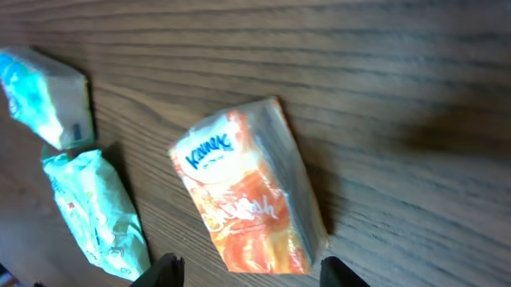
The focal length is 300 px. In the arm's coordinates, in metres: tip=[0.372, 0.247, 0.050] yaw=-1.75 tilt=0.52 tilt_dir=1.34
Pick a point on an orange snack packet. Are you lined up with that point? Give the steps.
Orange snack packet: pixel (236, 158)
Spot straight below the gripper: (297, 220)
Error right in the picture ≈ -0.025 m
Error up in the picture ≈ 0.025 m
Picture right, in the arm's axes = (cos(yaw), sin(yaw)) = (cos(-1.75), sin(-1.75)) = (-0.178, -0.984)
Picture up, in the arm's axes = (-sin(yaw), cos(yaw)) = (0.984, -0.178)
Move = error right × picture right + error up × picture up = -0.025 × (-0.178, -0.984) + 0.025 × (0.984, -0.178) = (0.029, 0.020) m
New position = tip + move = (0.372, 0.247) + (0.029, 0.020) = (0.401, 0.267) m
Length of the move = √(0.029² + 0.020²) = 0.035 m
Lined up (within 0.02 m)? 0.035 ≥ 0.02, so no
